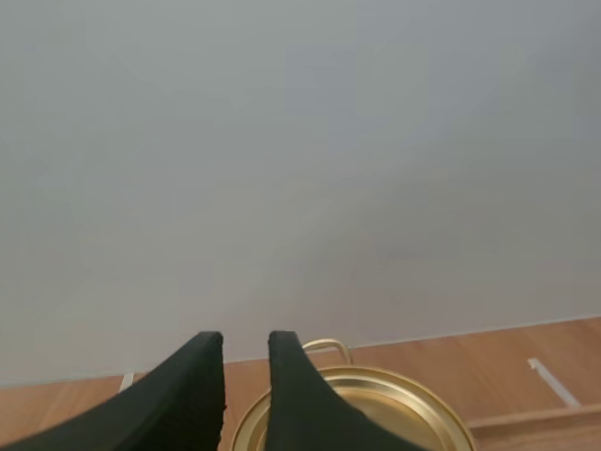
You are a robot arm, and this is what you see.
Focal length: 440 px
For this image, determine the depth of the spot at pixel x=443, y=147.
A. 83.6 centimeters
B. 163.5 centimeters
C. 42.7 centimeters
C. 42.7 centimeters
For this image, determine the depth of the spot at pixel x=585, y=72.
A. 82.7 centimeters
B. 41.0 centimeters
B. 41.0 centimeters
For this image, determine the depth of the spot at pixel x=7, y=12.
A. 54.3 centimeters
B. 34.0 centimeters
B. 34.0 centimeters
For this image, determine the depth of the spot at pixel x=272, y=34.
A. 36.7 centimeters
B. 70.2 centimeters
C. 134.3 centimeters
A. 36.7 centimeters
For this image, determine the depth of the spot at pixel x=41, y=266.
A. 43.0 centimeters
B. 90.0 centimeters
A. 43.0 centimeters
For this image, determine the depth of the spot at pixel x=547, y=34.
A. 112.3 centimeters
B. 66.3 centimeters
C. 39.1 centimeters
C. 39.1 centimeters
